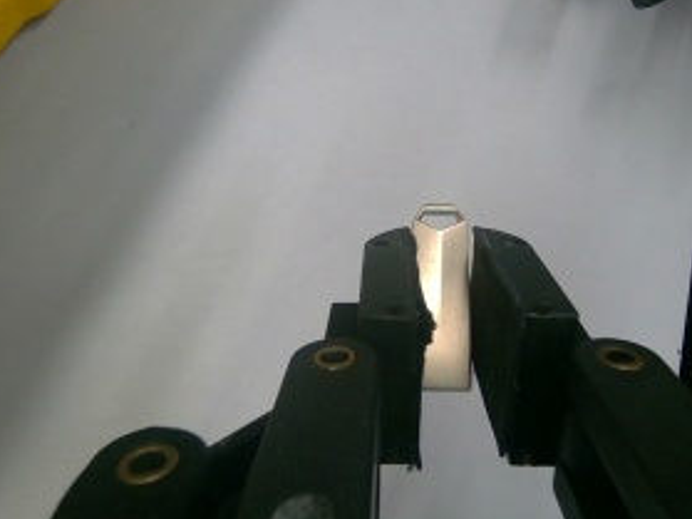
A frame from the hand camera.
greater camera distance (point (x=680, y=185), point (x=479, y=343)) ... Point (x=680, y=185)
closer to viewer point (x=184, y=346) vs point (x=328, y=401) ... Point (x=328, y=401)
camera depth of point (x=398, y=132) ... 23.5 centimeters
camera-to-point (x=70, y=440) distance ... 17.9 centimeters
